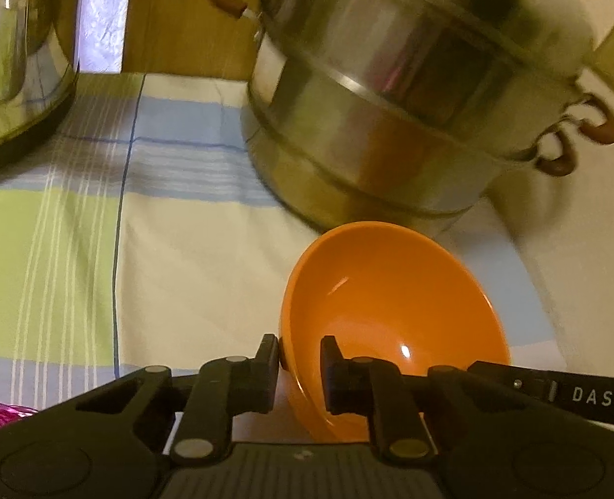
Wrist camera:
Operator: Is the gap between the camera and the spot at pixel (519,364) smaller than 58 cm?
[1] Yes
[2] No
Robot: 1
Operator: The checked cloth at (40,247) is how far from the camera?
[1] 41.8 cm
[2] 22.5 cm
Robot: 2
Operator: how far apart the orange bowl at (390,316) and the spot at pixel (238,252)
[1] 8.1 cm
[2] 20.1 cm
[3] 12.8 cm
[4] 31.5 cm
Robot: 3
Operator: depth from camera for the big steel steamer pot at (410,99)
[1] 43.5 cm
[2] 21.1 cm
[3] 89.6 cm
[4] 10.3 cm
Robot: 2
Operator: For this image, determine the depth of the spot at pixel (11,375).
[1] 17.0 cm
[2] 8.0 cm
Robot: 1
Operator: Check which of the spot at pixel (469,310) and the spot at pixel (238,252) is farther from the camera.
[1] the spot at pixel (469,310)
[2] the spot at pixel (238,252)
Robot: 2
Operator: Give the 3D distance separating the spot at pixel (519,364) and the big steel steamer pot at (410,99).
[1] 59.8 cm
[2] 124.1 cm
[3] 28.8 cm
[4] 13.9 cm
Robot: 3
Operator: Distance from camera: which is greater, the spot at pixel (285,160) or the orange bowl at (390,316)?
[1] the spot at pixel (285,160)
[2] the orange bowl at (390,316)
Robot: 1
